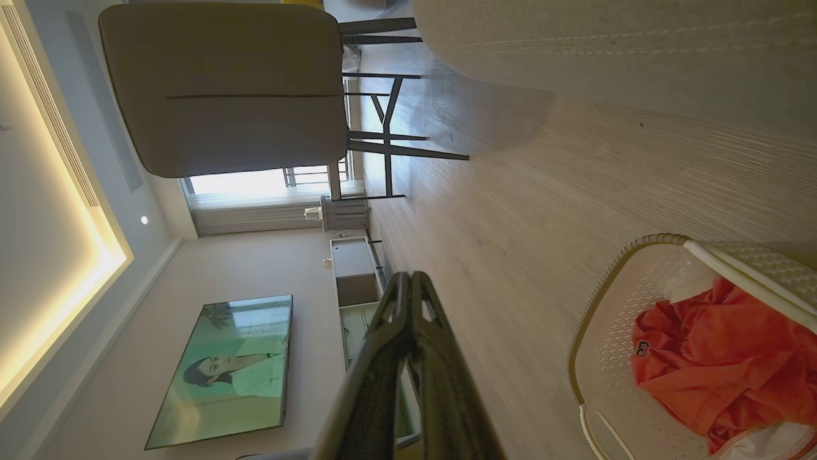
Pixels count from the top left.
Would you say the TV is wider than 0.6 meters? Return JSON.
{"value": true}

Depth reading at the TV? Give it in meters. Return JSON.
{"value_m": 2.09}

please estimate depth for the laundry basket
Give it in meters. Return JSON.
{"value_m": 0.42}

